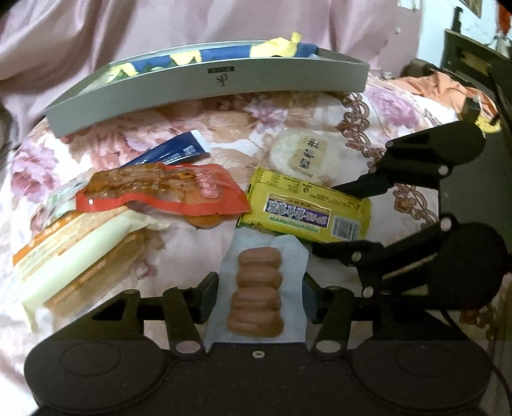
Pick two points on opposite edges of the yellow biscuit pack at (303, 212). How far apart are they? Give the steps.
Actual size ≈ 10.3 cm
Endpoints: (247, 195), (366, 231)
Size in pixels = √((366 − 247)² + (231 − 195)²) = 124 px
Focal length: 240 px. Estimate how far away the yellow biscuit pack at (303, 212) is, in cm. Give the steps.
Distance from the camera = focal length × actual size ÷ size in pixels = 240 × 10.3 ÷ 124 = 19.9 cm
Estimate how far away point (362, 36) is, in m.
0.466
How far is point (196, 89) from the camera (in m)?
0.185
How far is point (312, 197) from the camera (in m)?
0.191
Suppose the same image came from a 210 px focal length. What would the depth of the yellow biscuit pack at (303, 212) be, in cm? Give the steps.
Distance from the camera = focal length × actual size ÷ size in pixels = 210 × 10.3 ÷ 124 = 17.4 cm
